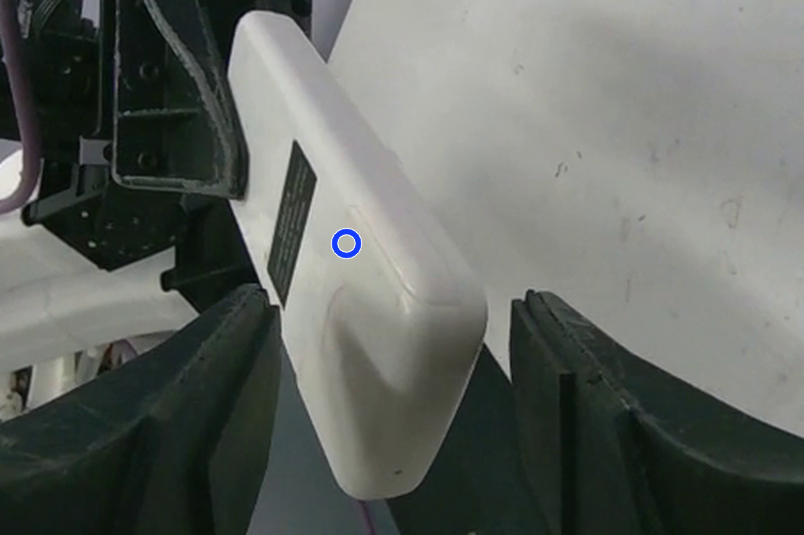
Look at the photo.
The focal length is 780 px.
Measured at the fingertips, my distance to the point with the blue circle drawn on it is 1.4 centimeters.
